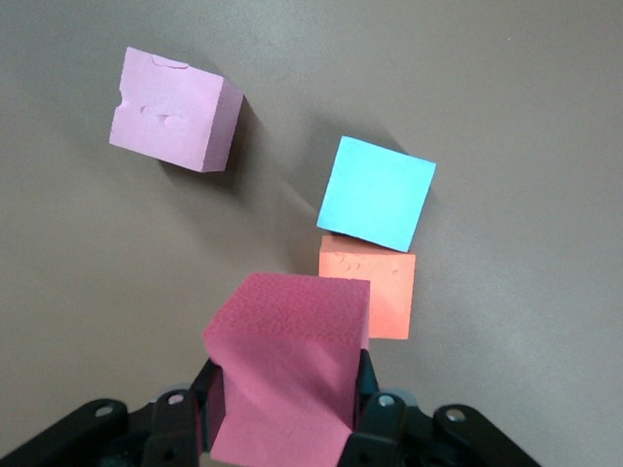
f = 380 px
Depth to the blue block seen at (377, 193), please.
23.6cm

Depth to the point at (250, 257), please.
30.9cm

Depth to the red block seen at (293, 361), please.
12.8cm

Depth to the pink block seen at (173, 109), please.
23.2cm

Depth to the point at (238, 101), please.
27.5cm

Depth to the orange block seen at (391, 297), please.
24.9cm

